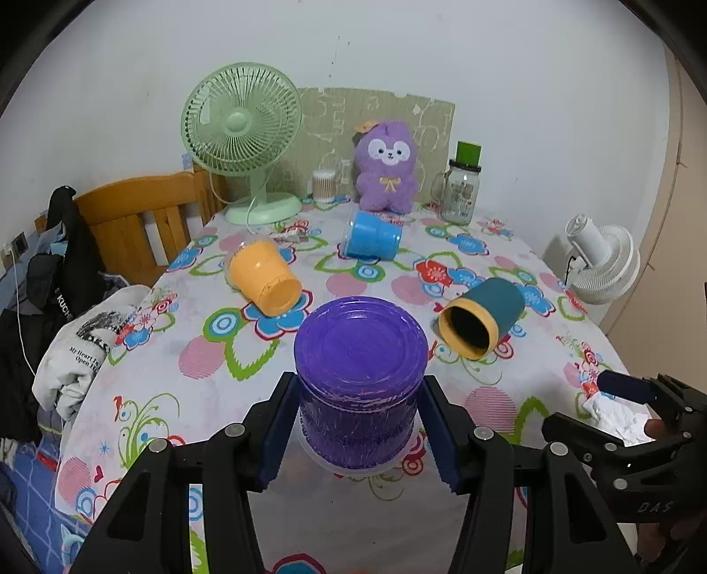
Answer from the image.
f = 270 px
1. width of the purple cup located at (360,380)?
about 1.9 in
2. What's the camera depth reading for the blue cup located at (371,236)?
about 14.7 in
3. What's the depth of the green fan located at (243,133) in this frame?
about 13.7 in
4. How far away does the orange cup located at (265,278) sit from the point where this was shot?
about 10.7 in
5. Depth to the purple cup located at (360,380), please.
about 3.9 in
